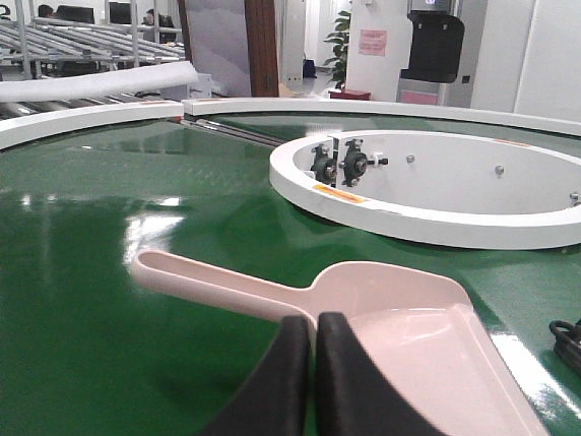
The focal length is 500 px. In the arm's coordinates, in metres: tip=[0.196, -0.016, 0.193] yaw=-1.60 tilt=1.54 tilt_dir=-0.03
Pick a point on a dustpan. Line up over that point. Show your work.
Dustpan: at (427, 347)
Where the gripper would land: below the picture
Error right in the picture ~ 0.109 m
Error up in the picture ~ 0.243 m
Picture right, in the arm's axes = (cos(yaw), sin(yaw)) = (cos(-1.60), sin(-1.60)) = (-0.029, -1.000)
Picture up, in the arm's axes = (-sin(yaw), cos(yaw)) = (1.000, -0.029)
Move = error right * picture right + error up * picture up = 0.109 * (-0.029, -1.000) + 0.243 * (1.000, -0.029) = (0.240, -0.116) m
New position = tip + move = (0.196, -0.016) + (0.240, -0.116) = (0.436, -0.132) m
Distance to move = sqrt(0.240**2 + (-0.116)**2) = 0.267 m
Lined up before the move (within 0.02 m)? 0.267 >= 0.02, so no
